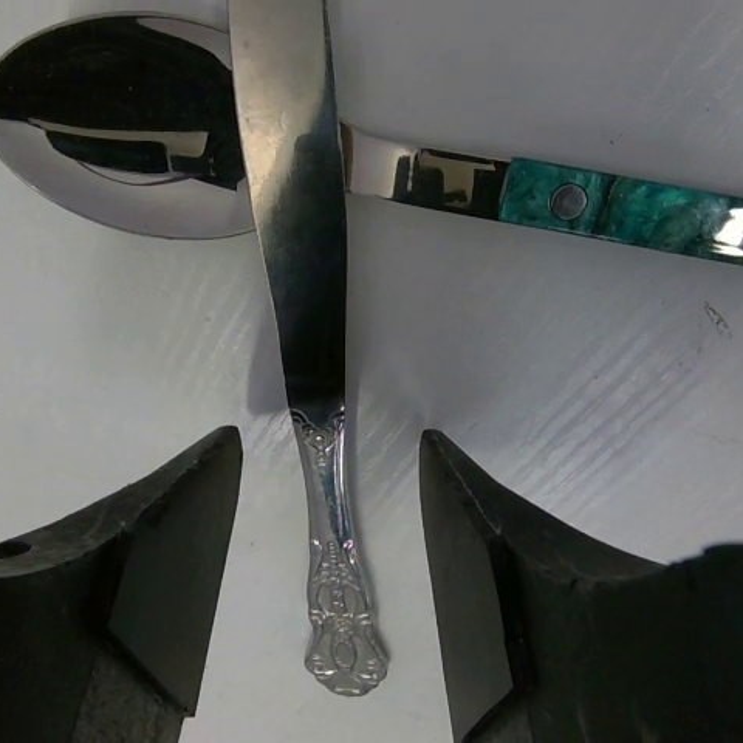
Q1. Which is closer to the manipulator's fingertips, the teal-handled spoon at pixel (x=123, y=147) or the silver knife at pixel (x=293, y=203)?
A1. the silver knife

